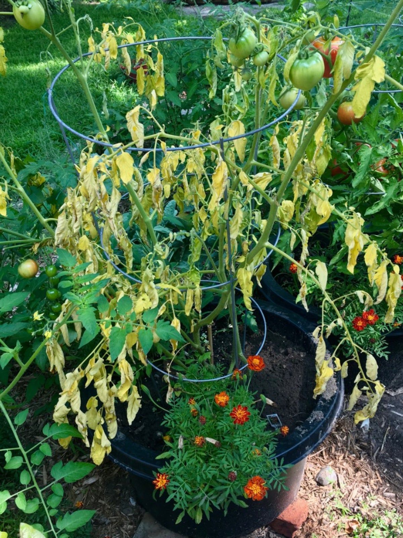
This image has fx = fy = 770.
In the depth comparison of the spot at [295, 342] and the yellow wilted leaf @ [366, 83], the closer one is the yellow wilted leaf @ [366, 83].
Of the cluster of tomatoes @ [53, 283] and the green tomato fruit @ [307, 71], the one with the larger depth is the cluster of tomatoes.
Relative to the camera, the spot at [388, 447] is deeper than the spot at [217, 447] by 0.31 m.
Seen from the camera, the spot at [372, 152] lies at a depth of 1.60 m.
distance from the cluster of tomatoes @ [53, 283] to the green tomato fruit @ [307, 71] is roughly 0.71 m
